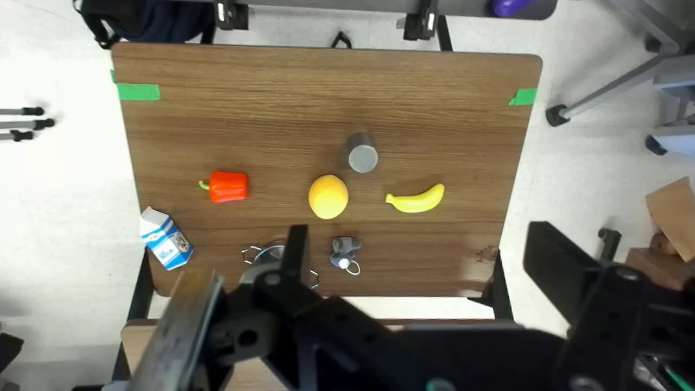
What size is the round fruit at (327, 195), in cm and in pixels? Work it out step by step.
Real size ≈ 6.9 cm
Edge pixels: (318, 177), (337, 216)
Size in the image = √((337 − 318)² + (216 − 177)²) = 43 px
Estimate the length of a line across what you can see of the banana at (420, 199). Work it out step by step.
Real size ≈ 8.7 cm
Edge pixels: (392, 205), (443, 195)
Size in the image = √((443 − 392)² + (205 − 195)²) = 52 px
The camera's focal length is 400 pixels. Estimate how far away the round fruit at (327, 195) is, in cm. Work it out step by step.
Depth = focal length × real size ÷ size in the image = 400 × 6.9 ÷ 43 = 64.2 cm
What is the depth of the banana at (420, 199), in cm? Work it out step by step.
Depth = focal length × real size ÷ size in the image = 400 × 8.7 ÷ 52 = 66.9 cm
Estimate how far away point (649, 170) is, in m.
1.411
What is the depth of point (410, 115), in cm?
62.2
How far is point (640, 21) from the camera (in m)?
1.138
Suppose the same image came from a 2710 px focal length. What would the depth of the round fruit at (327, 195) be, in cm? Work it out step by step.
Depth = focal length × real size ÷ size in the image = 2710 × 6.9 ÷ 43 = 434.9 cm
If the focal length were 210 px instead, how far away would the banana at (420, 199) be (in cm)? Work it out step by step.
Depth = focal length × real size ÷ size in the image = 210 × 8.7 ÷ 52 = 35.1 cm
